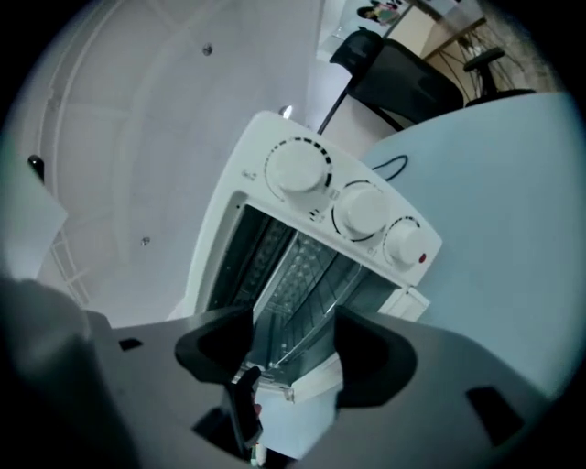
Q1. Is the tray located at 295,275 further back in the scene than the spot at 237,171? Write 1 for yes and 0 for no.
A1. 1

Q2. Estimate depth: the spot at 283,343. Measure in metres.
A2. 0.336 m

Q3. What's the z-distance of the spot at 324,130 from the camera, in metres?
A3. 0.591 m

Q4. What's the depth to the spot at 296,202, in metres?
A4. 0.110 m

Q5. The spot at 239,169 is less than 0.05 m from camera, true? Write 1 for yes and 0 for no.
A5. 0

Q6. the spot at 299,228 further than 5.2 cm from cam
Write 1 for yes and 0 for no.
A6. 1

